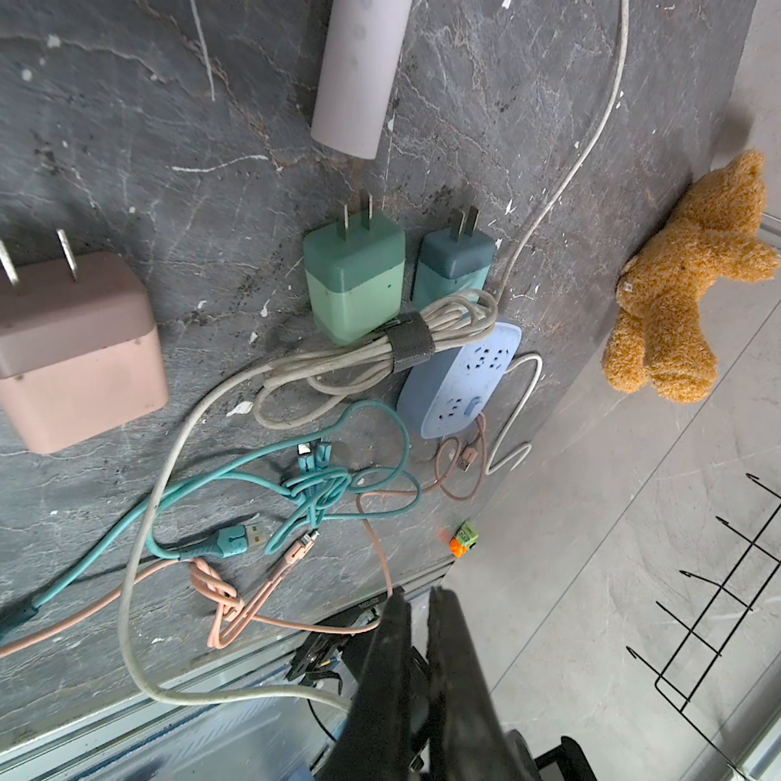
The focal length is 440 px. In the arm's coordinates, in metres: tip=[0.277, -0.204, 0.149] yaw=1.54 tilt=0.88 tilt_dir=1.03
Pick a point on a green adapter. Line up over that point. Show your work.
Green adapter: at (353, 253)
Going straight down, the gripper lands at: (146, 314)
Gap right in the picture ≈ 0.074 m
Gap up in the picture ≈ -0.001 m
Picture right, in the arm's axes = (cos(yaw), sin(yaw)) = (cos(1.54), sin(1.54)) = (0.031, 1.000)
Picture up, in the arm's axes = (-sin(yaw), cos(yaw)) = (-1.000, 0.031)
Move = gap right × picture right + gap up × picture up = 0.074 × (0.031, 1.000) + (-0.001) × (-1.000, 0.031) = (0.003, 0.074) m
Goal = tip + move = (0.277, -0.204) + (0.003, 0.074) = (0.280, -0.130) m
Distance to move = √(0.003² + 0.074²) = 0.074 m
Lined up already (within 0.02 m)? 0.074 ≥ 0.02, so no
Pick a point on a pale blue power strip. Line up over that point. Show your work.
Pale blue power strip: at (452, 383)
Going straight down, the gripper lands at: (146, 314)
Gap right in the picture ≈ 0.138 m
Gap up in the picture ≈ -0.130 m
Picture right, in the arm's axes = (cos(yaw), sin(yaw)) = (cos(1.54), sin(1.54)) = (0.031, 1.000)
Picture up, in the arm's axes = (-sin(yaw), cos(yaw)) = (-1.000, 0.031)
Move = gap right × picture right + gap up × picture up = 0.138 × (0.031, 1.000) + (-0.130) × (-1.000, 0.031) = (0.134, 0.134) m
Goal = tip + move = (0.277, -0.204) + (0.134, 0.134) = (0.411, -0.070) m
Distance to move = √(0.134² + 0.134²) = 0.190 m
Lined up already (within 0.02 m)? 0.190 ≥ 0.02, so no
